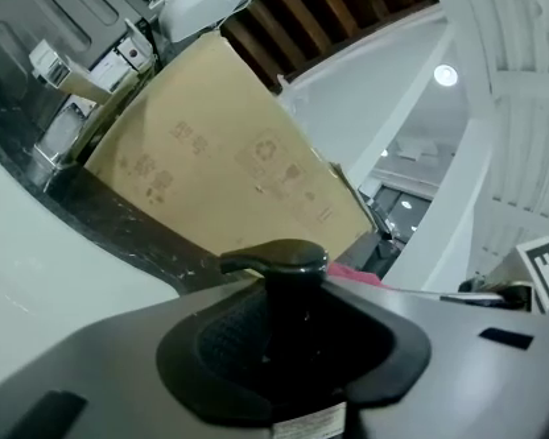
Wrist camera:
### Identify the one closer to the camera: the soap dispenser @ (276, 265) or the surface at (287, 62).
the soap dispenser @ (276, 265)

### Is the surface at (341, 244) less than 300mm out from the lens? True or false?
False

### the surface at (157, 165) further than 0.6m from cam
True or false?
False

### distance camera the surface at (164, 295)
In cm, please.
Approximately 20.6cm.

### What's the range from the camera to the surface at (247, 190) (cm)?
31.7cm from the camera.

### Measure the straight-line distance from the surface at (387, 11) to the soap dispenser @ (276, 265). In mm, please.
About 1923mm apart.

